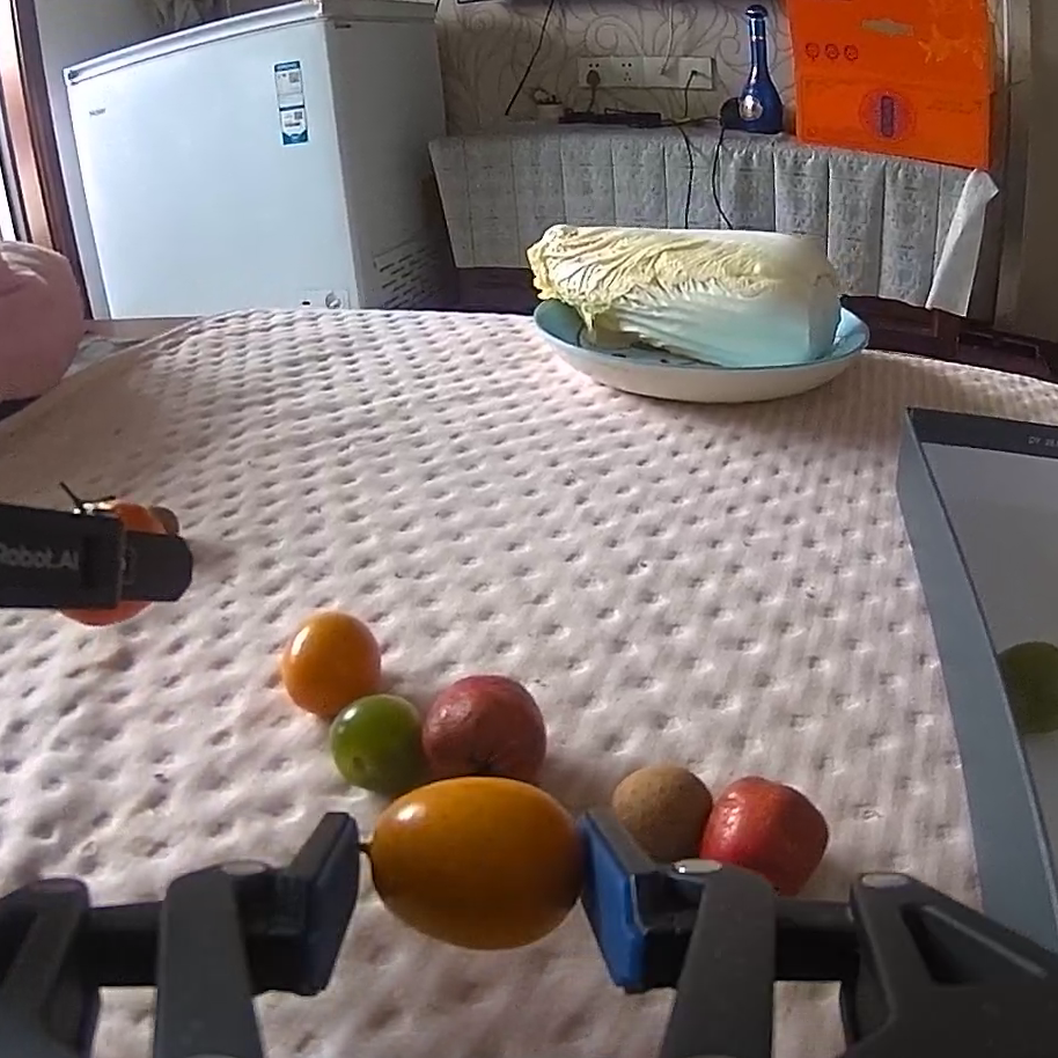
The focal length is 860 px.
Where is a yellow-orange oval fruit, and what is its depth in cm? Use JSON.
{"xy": [476, 862], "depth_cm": 12.3}
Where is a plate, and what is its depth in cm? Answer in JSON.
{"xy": [705, 379], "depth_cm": 42.0}
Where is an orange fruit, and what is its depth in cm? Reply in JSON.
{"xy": [331, 662], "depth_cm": 25.9}
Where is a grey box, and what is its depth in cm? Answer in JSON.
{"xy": [942, 604], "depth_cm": 26.1}
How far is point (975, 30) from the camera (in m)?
1.089
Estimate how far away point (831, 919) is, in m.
0.087
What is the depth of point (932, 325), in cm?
151.7
